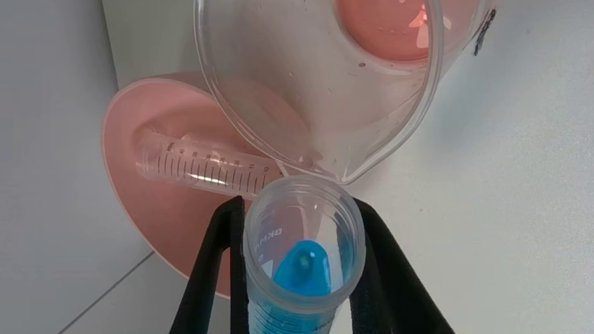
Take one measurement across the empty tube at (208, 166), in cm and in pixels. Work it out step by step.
Actual size ≈ 2.8 cm
Edge pixels: (203, 189), (213, 146)
Size in the image = sqrt((213 - 203)^2 + (189 - 146)^2) = 44 px
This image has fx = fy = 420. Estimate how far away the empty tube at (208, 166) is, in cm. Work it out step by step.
Distance from the camera = focal length * actual size / size in the image = 420 * 2.8 / 44 = 26.7 cm
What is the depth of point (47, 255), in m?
0.346
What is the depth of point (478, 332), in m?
0.290
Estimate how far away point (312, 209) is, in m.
0.115
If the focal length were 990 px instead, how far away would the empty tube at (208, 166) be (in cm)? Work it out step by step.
Distance from the camera = focal length * actual size / size in the image = 990 * 2.8 / 44 = 63.0 cm
